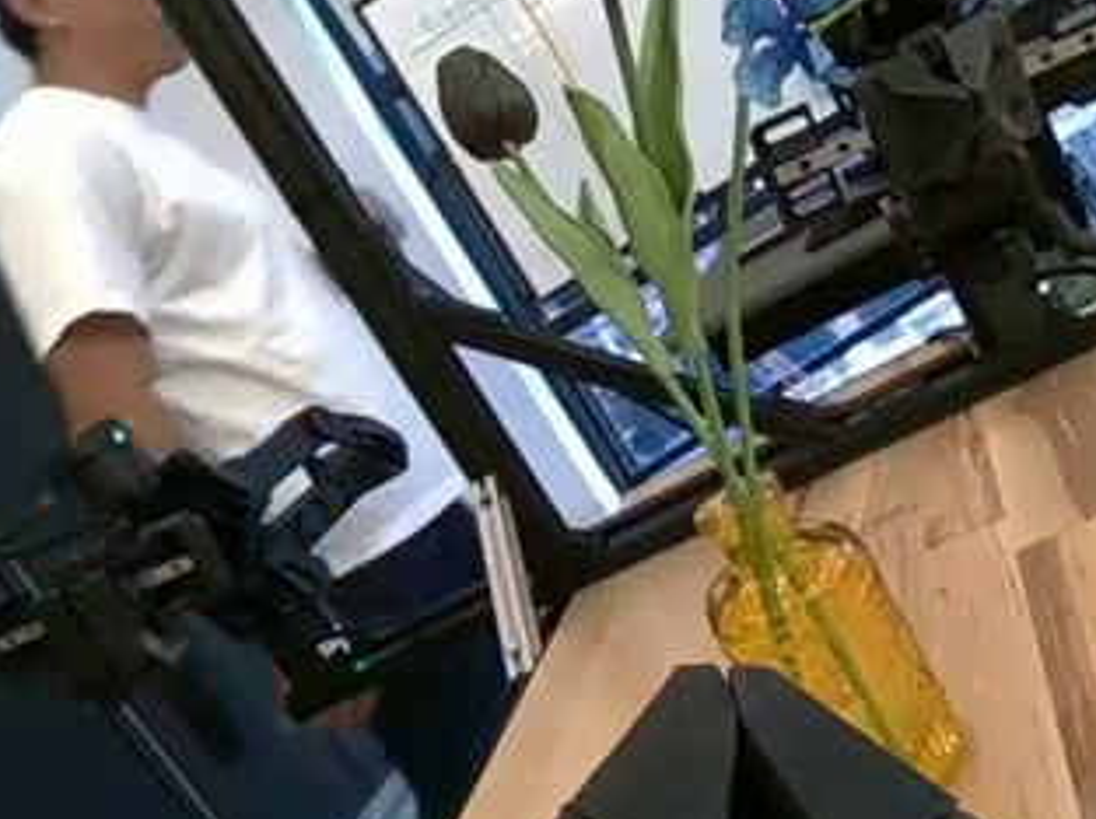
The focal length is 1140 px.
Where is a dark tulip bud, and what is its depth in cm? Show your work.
Location: (488, 110)
Edge pixels: (450, 52), (514, 149)
Apparent size = sqrt((514 - 450)^2 + (149 - 52)^2) = 116 px
Physical size ≈ 4.3 cm
Distance = focal length * physical size / apparent size = 1140 * 4.3 / 116 = 42.3 cm
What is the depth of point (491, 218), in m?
3.251
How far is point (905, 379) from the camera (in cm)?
78.7
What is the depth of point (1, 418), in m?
2.402
